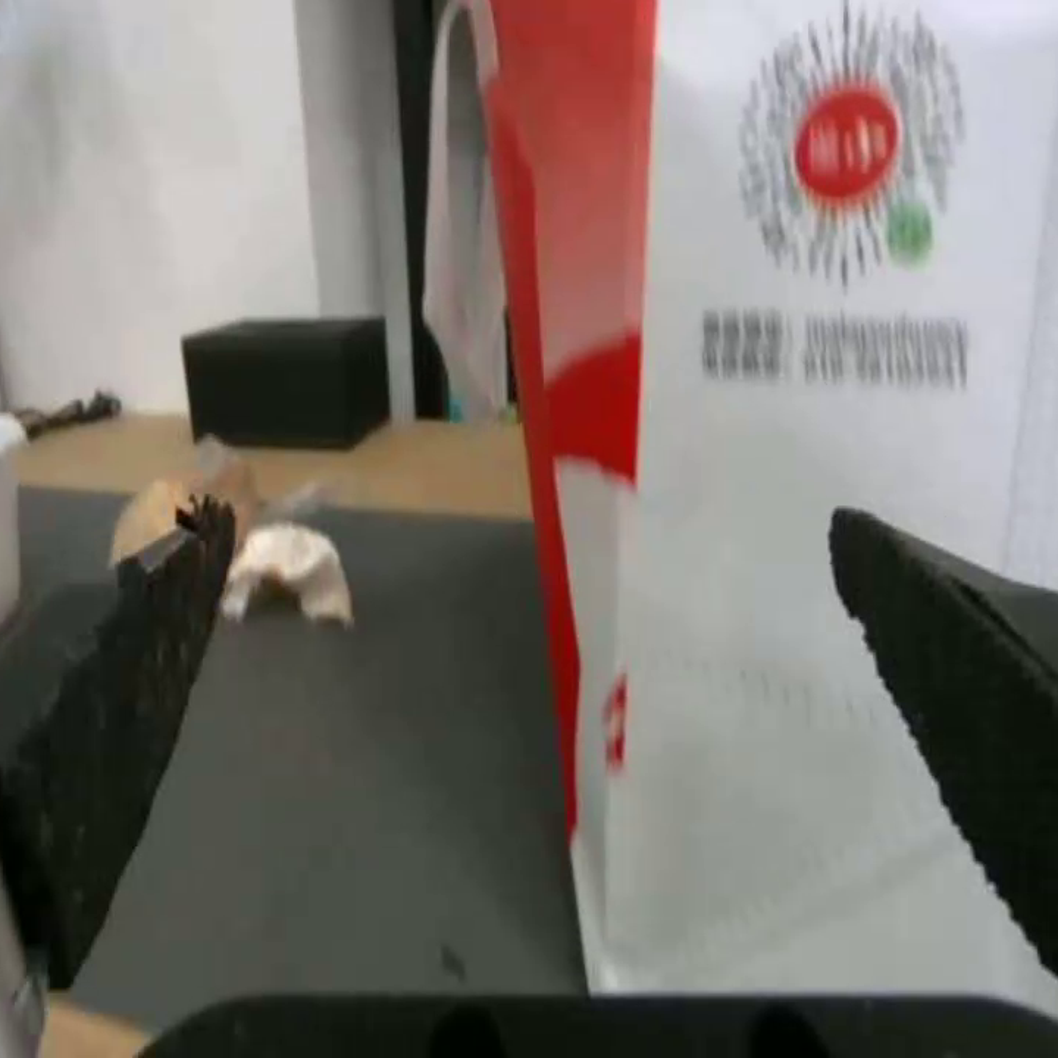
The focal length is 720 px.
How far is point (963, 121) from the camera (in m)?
0.152
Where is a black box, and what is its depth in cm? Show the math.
Position in the image: (275, 384)
Edge pixels: (188, 386), (387, 382)
Span in the image = sqrt((387 - 188)^2 + (386 - 382)^2) = 199 px
Physical span: about 22.6 cm
Depth = focal length * physical span / span in the image = 720 * 22.6 / 199 = 81.8 cm
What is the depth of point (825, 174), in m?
0.165
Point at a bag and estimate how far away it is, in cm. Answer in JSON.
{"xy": [838, 254], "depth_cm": 16.7}
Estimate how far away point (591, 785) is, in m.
0.227
